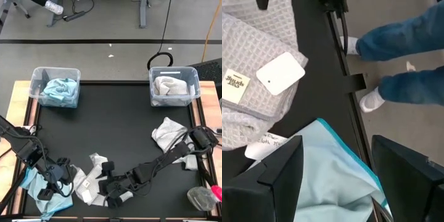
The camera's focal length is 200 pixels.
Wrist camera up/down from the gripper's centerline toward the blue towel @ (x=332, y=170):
down
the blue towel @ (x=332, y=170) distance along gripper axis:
10.4 centimetres
